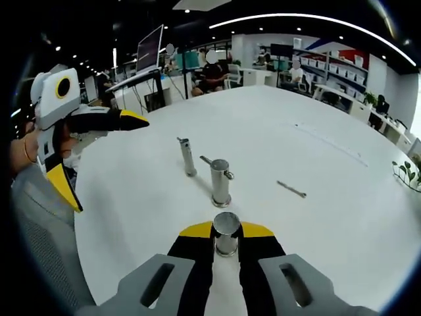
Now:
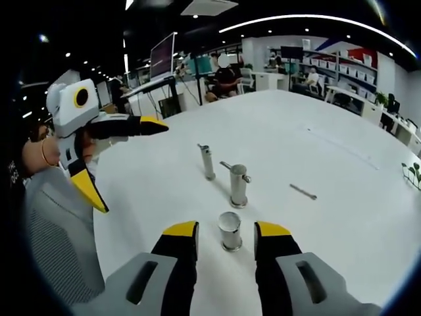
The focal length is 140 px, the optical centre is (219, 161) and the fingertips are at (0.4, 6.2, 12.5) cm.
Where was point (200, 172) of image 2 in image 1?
[180, 168]
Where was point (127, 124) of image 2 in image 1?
[107, 117]
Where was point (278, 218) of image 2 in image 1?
[262, 218]
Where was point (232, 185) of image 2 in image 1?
[213, 182]
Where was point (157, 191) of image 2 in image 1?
[137, 188]
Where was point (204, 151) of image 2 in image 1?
[184, 144]
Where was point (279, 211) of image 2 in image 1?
[266, 210]
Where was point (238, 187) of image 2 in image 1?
[220, 185]
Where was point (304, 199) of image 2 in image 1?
[292, 197]
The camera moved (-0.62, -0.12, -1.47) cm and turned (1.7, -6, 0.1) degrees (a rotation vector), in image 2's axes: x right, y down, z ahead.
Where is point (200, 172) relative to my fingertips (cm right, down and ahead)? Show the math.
In image 1: (180, 168)
Lens distortion: small
Without the rotation = (180, 168) rotated by (-1.7, 6, -0.1) degrees = (195, 172)
Disparity in x = 195 − 200 = -5 px, too small to triangulate
Estimated depth ≈ 25.8 cm
Right of the camera ≈ -3.5 cm
Down from the camera ≈ 2.2 cm
From the fingertips = (right, down, depth) − fingertips = (-3.5, 2.2, 25.8) − (0.4, 6.2, 12.5) = (-3.9, -4.0, 13.3) cm
Between the fingers? no
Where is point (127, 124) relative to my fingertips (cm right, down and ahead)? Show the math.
In image 1: (107, 117)
Lens distortion: too large to triangulate
Estimated depth ≈ 16.9 cm
Right of the camera ≈ -13.6 cm
Down from the camera ≈ -5.5 cm
From the fingertips = (right, down, depth) − fingertips = (-13.6, -5.5, 16.9) − (0.4, 6.2, 12.5) = (-14.0, -11.7, 4.4) cm
Between the fingers? no
